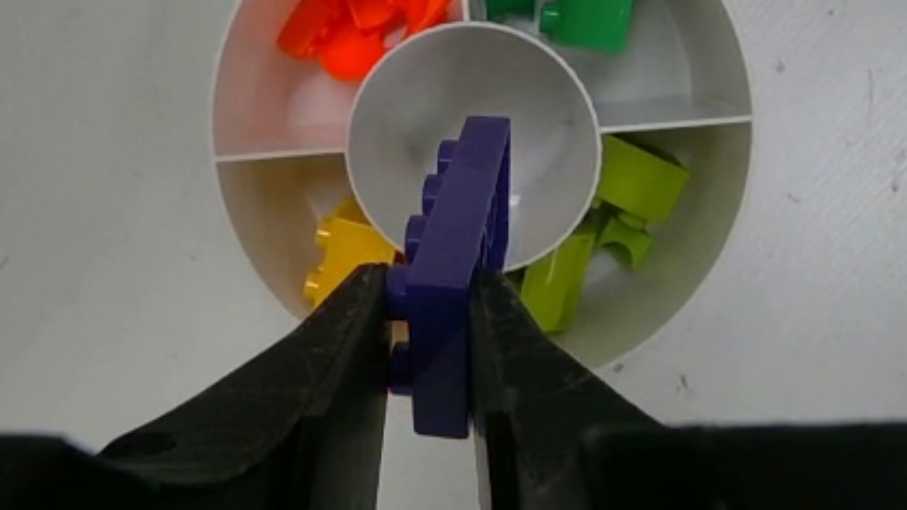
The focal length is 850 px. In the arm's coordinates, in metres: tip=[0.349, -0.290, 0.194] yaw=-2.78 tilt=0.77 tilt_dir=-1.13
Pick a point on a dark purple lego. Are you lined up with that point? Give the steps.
Dark purple lego: pixel (459, 237)
Spot straight below the gripper: (425, 282)
Offset right in the picture ≈ 0.007 m
Offset up in the picture ≈ 0.009 m
Picture right, in the arm's axes = (cos(yaw), sin(yaw)) = (cos(-2.78), sin(-2.78)) = (-0.935, -0.354)
Picture up, in the arm's axes = (-sin(yaw), cos(yaw)) = (0.354, -0.935)
Move = offset right × picture right + offset up × picture up = 0.007 × (-0.935, -0.354) + 0.009 × (0.354, -0.935) = (-0.003, -0.011) m
New position = tip + move = (0.349, -0.290) + (-0.003, -0.011) = (0.346, -0.301) m
Length of the move = √((-0.003)² + (-0.011)²) = 0.011 m
Lined up (within 0.02 m)? 0.011 < 0.02, so yes
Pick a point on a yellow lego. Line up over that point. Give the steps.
Yellow lego: pixel (350, 242)
Spot straight below the gripper: (425, 282)
Offset right in the picture ≈ -0.032 m
Offset up in the picture ≈ -0.009 m, ignoring height (the point only appears above the landing spot because of the viewpoint)
Picture right, in the arm's axes = (cos(yaw), sin(yaw)) = (cos(-2.78), sin(-2.78)) = (-0.935, -0.354)
Picture up, in the arm's axes = (-sin(yaw), cos(yaw)) = (0.354, -0.935)
Move = offset right × picture right + offset up × picture up = -0.032 × (-0.935, -0.354) + (-0.009) × (0.354, -0.935) = (0.027, 0.020) m
New position = tip + move = (0.349, -0.290) + (0.027, 0.020) = (0.376, -0.270) m
Length of the move = √(0.027² + 0.020²) = 0.034 m
Already lined up (within 0.02 m)? 0.034 ≥ 0.02, so no
